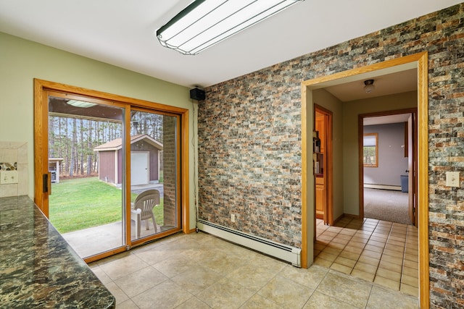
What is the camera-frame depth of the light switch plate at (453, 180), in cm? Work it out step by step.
Edges: (452, 171), (452, 187)
True span parallel to the image plane ≈ 12.6 cm
Apparent span = 187 - 171 = 16 px
Focal length ≈ 210 px
Depth = focal length · true span / apparent span = 210 · 12.6 / 16 = 165.4 cm
